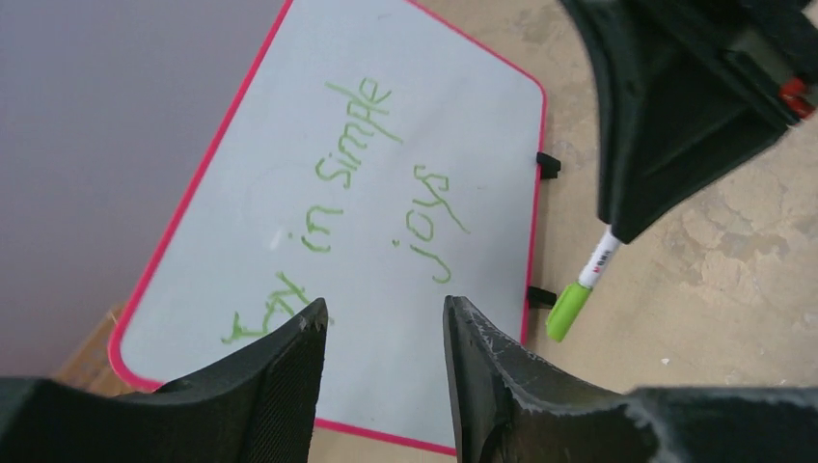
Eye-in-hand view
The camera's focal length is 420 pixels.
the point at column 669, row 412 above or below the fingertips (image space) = below
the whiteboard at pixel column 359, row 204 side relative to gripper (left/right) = left
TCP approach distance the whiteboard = 16.4 cm
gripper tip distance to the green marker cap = 13.4 cm
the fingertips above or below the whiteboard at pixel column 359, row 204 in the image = below
